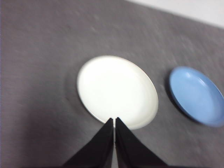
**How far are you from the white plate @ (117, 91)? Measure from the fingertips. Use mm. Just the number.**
278

